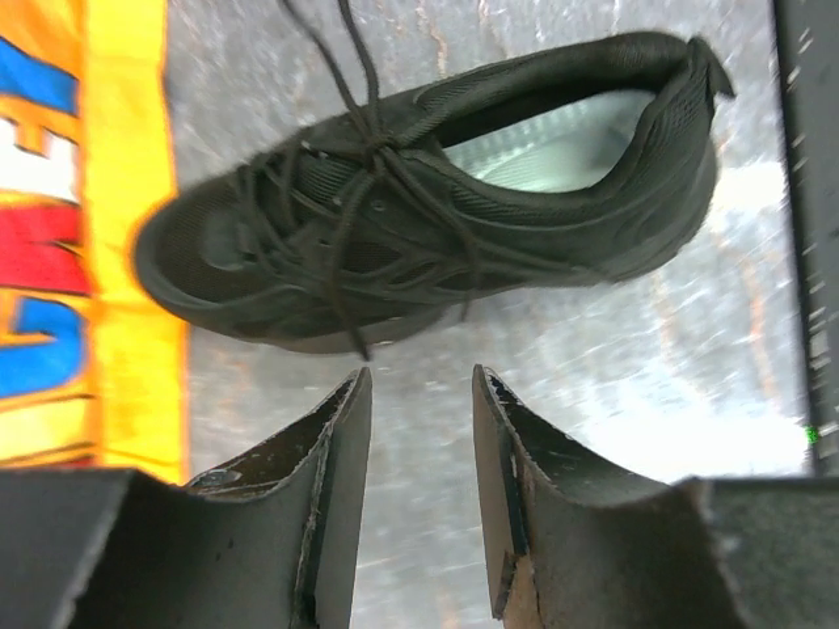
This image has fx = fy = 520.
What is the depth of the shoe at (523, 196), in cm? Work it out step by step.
True span ~ 19.8 cm
Endpoints: (239, 167), (704, 215)
Apparent span = sqrt((704 - 239)**2 + (215 - 167)**2) = 467 px
Depth = focal length * true span / apparent span = 520 * 19.8 / 467 = 22.0 cm
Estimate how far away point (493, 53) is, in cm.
28.0
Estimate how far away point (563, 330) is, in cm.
26.9
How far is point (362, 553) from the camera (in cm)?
28.7
